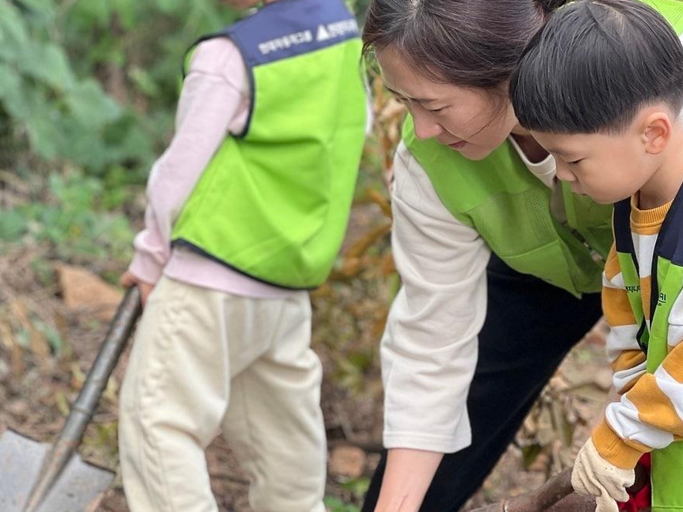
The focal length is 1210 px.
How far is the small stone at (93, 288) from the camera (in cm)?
386.3
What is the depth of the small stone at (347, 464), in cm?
330.9
